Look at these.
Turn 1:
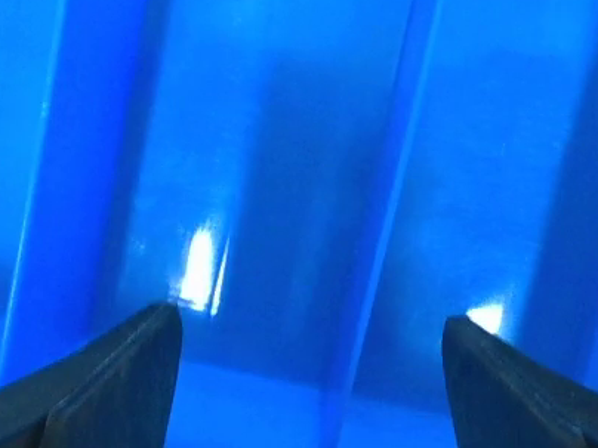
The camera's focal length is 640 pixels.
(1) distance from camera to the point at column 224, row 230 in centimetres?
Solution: 20.6
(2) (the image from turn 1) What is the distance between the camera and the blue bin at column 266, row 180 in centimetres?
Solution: 20.4
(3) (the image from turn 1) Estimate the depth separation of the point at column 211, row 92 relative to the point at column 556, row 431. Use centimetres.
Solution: 12.5
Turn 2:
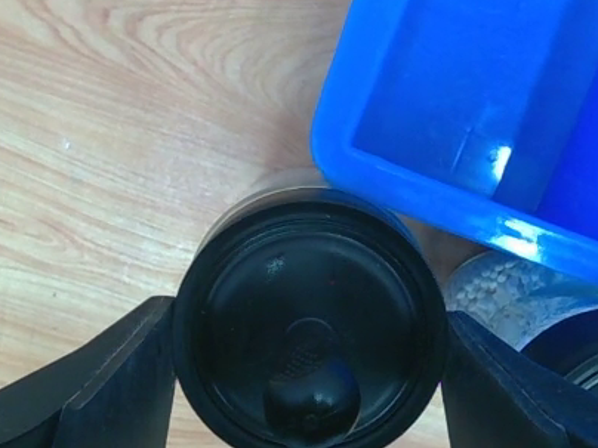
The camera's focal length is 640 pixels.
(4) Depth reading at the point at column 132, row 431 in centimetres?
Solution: 11.2
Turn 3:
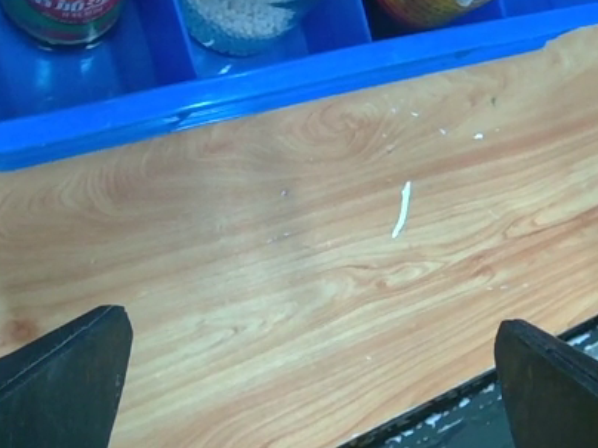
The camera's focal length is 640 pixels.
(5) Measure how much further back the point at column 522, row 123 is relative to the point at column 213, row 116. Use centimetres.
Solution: 9.1
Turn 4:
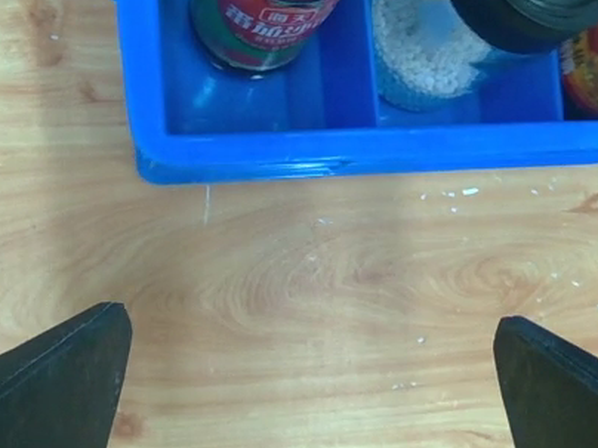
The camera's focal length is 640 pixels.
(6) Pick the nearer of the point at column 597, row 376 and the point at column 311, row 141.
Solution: point at column 597, row 376
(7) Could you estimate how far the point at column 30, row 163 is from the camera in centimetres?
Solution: 26.6
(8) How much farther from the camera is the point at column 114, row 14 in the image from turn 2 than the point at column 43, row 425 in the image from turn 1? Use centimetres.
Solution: 15.4
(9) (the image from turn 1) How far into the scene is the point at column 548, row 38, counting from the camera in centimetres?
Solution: 19.7
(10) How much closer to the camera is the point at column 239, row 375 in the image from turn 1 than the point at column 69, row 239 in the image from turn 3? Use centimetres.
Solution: 8.7
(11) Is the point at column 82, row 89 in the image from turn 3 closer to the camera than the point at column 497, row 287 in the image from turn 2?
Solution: nope
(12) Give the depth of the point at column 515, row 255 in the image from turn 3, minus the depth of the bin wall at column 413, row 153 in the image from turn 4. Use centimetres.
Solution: 17.7
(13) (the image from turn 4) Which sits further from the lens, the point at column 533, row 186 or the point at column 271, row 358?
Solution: point at column 533, row 186
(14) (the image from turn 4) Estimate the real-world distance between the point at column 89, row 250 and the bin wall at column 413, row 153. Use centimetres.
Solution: 14.1
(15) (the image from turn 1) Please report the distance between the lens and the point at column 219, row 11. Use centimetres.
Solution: 20.0
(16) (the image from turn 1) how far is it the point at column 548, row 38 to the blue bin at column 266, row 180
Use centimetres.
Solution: 9.8
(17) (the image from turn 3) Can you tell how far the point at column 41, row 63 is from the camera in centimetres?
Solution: 29.1
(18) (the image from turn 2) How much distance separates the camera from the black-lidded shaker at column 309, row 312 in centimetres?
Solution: 13.3
